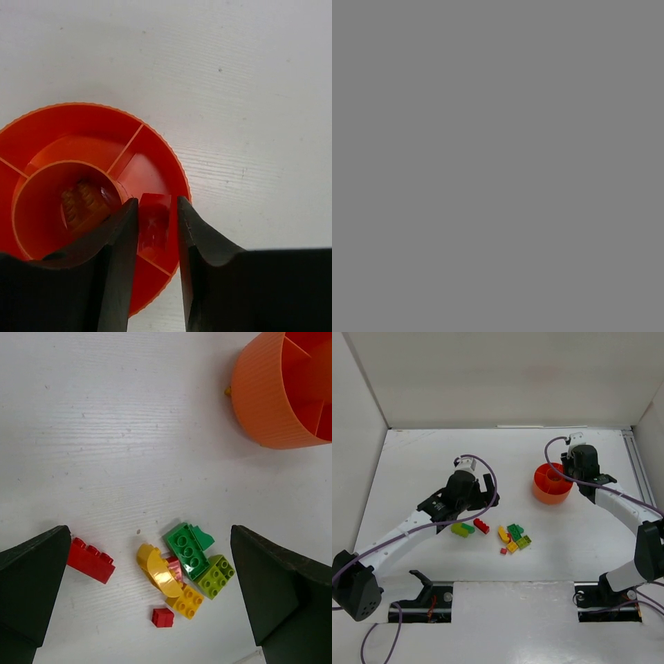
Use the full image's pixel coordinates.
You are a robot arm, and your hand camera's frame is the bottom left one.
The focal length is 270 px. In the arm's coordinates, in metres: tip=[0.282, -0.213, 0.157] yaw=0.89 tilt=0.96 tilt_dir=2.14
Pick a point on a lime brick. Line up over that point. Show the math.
Lime brick: at (216, 575)
Going straight down, the gripper lands at: (96, 518)
Offset right in the image ≈ 0.139 m
Offset up in the image ≈ -0.073 m
Image right, in the arm's axes = (cos(yaw), sin(yaw)) = (cos(0.89), sin(0.89)) = (0.629, 0.777)
Image up, in the arm's axes = (-sin(yaw), cos(yaw)) = (-0.777, 0.629)
Move = offset right × image right + offset up × image up = 0.139 × (0.629, 0.777) + (-0.073) × (-0.777, 0.629) = (0.144, 0.062) m
Target = tip + move = (0.282, -0.213) + (0.144, 0.062) = (0.426, -0.151) m
Length of the move = √(0.144² + 0.062²) = 0.157 m
Lined up before the move (within 0.02 m)? 0.157 ≥ 0.02, so no
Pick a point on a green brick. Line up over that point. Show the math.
Green brick: at (186, 545)
Going straight down, the gripper lands at: (96, 518)
Offset right in the image ≈ 0.104 m
Offset up in the image ≈ -0.035 m
Image right, in the arm's axes = (cos(yaw), sin(yaw)) = (cos(0.89), sin(0.89)) = (0.629, 0.777)
Image up, in the arm's axes = (-sin(yaw), cos(yaw)) = (-0.777, 0.629)
Move = offset right × image right + offset up × image up = 0.104 × (0.629, 0.777) + (-0.035) × (-0.777, 0.629) = (0.093, 0.059) m
Target = tip + move = (0.282, -0.213) + (0.093, 0.059) = (0.375, -0.154) m
Length of the move = √(0.093² + 0.059²) = 0.110 m
Lined up before the move (within 0.02 m)? 0.110 ≥ 0.02, so no
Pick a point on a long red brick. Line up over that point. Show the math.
Long red brick: at (91, 560)
Going straight down, the gripper lands at: (96, 518)
Offset right in the image ≈ -0.010 m
Offset up in the image ≈ -0.038 m
Image right, in the arm's axes = (cos(yaw), sin(yaw)) = (cos(0.89), sin(0.89)) = (0.629, 0.777)
Image up, in the arm's axes = (-sin(yaw), cos(yaw)) = (-0.777, 0.629)
Move = offset right × image right + offset up × image up = -0.010 × (0.629, 0.777) + (-0.038) × (-0.777, 0.629) = (0.023, -0.032) m
Target = tip + move = (0.282, -0.213) + (0.023, -0.032) = (0.305, -0.245) m
Length of the move = √(0.023² + (-0.032)²) = 0.039 m
Lined up before the move (within 0.02 m)? 0.039 ≥ 0.02, so no
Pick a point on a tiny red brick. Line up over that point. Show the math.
Tiny red brick: at (161, 617)
Going straight down, the gripper lands at: (96, 518)
Offset right in the image ≈ 0.070 m
Offset up in the image ≈ -0.113 m
Image right, in the arm's axes = (cos(yaw), sin(yaw)) = (cos(0.89), sin(0.89)) = (0.629, 0.777)
Image up, in the arm's axes = (-sin(yaw), cos(yaw)) = (-0.777, 0.629)
Move = offset right × image right + offset up × image up = 0.070 × (0.629, 0.777) + (-0.113) × (-0.777, 0.629) = (0.132, -0.017) m
Target = tip + move = (0.282, -0.213) + (0.132, -0.017) = (0.414, -0.230) m
Length of the move = √(0.132² + (-0.017)²) = 0.133 m
Lined up before the move (within 0.02 m)? 0.133 ≥ 0.02, so no
